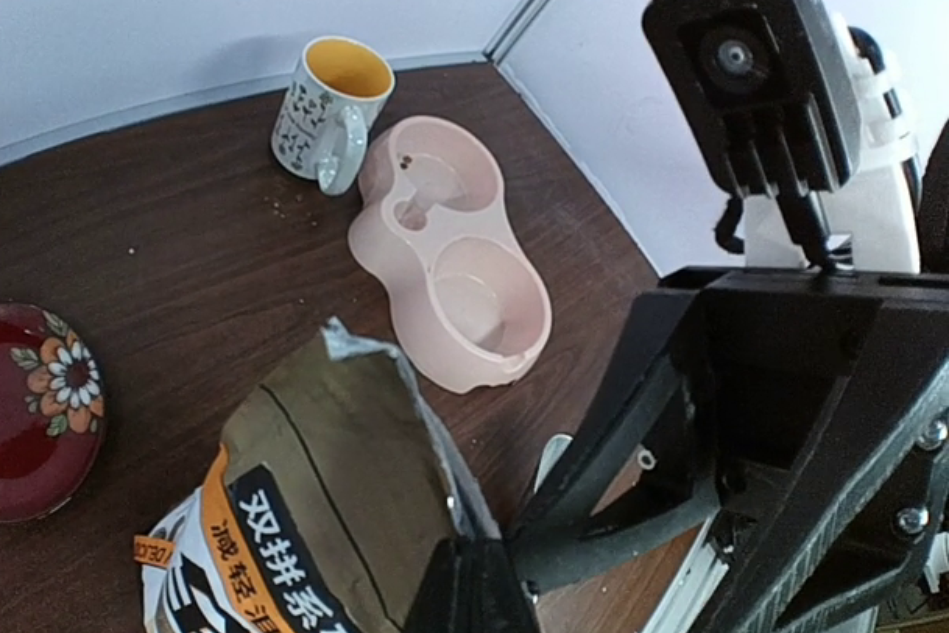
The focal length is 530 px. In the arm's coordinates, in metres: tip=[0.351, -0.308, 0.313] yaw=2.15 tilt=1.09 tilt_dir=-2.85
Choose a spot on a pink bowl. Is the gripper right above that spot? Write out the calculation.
Pink bowl: at (451, 278)
Going straight down, the gripper lands at: (261, 577)
Offset right in the image ~ 0.138 m
Offset up in the image ~ 0.298 m
Image right, in the arm's axes = (cos(yaw), sin(yaw)) = (cos(2.15), sin(2.15)) = (-0.547, 0.837)
Image up, in the arm's axes = (-sin(yaw), cos(yaw)) = (-0.837, -0.547)
Move = offset right * image right + offset up * image up = 0.138 * (-0.547, 0.837) + 0.298 * (-0.837, -0.547) = (-0.325, -0.048) m
Goal = tip + move = (0.351, -0.308) + (-0.325, -0.048) = (0.026, -0.356) m
Distance to move = sqrt((-0.325)**2 + (-0.048)**2) = 0.329 m
Lined up (within 0.02 m)? 0.329 >= 0.02, so no
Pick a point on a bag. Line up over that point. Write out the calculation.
Bag: at (310, 509)
Going straight down, the gripper lands at: (261, 577)
Offset right in the image ~ -0.028 m (as if seen from straight overhead; perspective puts the point's pixel right of the landing spot)
Offset up in the image ~ 0.011 m
Image right, in the arm's axes = (cos(yaw), sin(yaw)) = (cos(2.15), sin(2.15)) = (-0.547, 0.837)
Image up, in the arm's axes = (-sin(yaw), cos(yaw)) = (-0.837, -0.547)
Move = offset right * image right + offset up * image up = -0.028 * (-0.547, 0.837) + 0.011 * (-0.837, -0.547) = (0.006, -0.029) m
Goal = tip + move = (0.351, -0.308) + (0.006, -0.029) = (0.357, -0.337) m
Distance to move = sqrt(0.006**2 + (-0.029)**2) = 0.030 m
Lined up before moving (within 0.02 m)? 0.030 >= 0.02, so no
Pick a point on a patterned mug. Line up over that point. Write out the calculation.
Patterned mug: at (331, 111)
Going straight down, the gripper lands at: (261, 577)
Offset right in the image ~ -0.031 m (as if seen from straight overhead; perspective puts the point's pixel right of the landing spot)
Offset up in the image ~ 0.351 m
Image right, in the arm's axes = (cos(yaw), sin(yaw)) = (cos(2.15), sin(2.15)) = (-0.547, 0.837)
Image up, in the arm's axes = (-sin(yaw), cos(yaw)) = (-0.837, -0.547)
Move = offset right * image right + offset up * image up = -0.031 * (-0.547, 0.837) + 0.351 * (-0.837, -0.547) = (-0.277, -0.218) m
Goal = tip + move = (0.351, -0.308) + (-0.277, -0.218) = (0.074, -0.526) m
Distance to move = sqrt((-0.277)**2 + (-0.218)**2) = 0.352 m
Lined up before moving (within 0.02 m)? 0.352 >= 0.02, so no
